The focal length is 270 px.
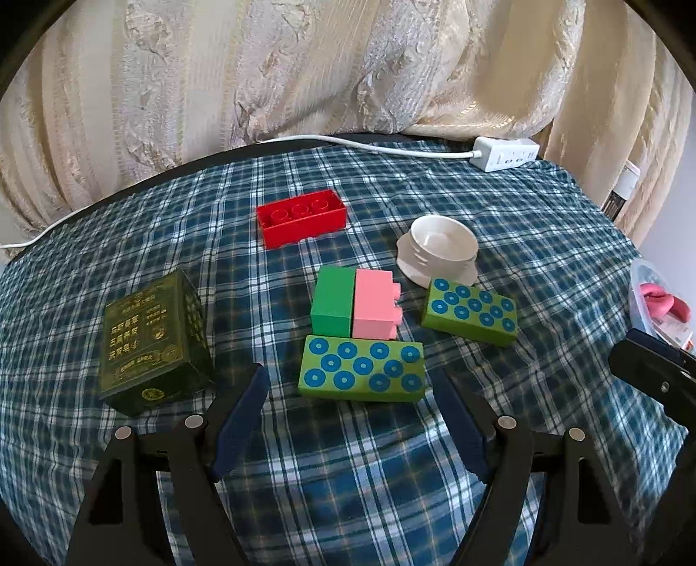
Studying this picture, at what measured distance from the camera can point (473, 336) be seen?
14.6cm

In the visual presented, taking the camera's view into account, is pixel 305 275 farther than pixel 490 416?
Yes

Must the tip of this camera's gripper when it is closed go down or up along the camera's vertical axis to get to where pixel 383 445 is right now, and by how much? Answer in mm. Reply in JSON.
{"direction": "down", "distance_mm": 37}

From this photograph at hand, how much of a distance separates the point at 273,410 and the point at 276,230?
4.69 inches

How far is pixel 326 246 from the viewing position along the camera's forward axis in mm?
195

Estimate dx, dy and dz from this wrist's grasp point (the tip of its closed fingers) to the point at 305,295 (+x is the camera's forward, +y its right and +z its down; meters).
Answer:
(0.037, -0.027, -0.035)

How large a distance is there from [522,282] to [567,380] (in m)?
0.085

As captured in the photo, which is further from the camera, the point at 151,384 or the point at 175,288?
the point at 175,288

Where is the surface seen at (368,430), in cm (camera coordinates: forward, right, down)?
(11.8, 0.9, 6.5)

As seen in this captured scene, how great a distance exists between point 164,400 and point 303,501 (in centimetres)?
8.7

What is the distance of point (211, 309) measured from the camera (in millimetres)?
157

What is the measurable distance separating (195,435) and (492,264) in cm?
21.6

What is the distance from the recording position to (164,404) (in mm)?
114

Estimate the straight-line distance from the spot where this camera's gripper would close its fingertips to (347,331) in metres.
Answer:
0.017

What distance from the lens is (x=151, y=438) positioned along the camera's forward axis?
0.060 m

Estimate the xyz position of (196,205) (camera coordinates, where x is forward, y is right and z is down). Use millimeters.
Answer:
(231, -155, -91)

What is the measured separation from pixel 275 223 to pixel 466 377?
16.1 cm

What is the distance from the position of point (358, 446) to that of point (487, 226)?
0.714 feet

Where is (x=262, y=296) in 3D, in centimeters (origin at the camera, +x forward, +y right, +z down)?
(16.5, -5.5, 0.1)

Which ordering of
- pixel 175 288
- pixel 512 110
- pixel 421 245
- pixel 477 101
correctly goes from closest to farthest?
pixel 175 288, pixel 421 245, pixel 512 110, pixel 477 101

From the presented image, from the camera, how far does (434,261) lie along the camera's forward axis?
0.166m

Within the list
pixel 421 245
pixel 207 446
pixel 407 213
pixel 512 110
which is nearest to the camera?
pixel 207 446

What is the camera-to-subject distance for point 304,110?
0.286m

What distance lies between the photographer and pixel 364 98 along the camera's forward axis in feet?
0.884

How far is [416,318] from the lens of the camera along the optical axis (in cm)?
15.9

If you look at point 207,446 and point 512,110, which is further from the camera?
point 512,110

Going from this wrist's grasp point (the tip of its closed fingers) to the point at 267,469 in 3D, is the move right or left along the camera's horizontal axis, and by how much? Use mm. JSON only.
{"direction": "left", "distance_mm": 38}
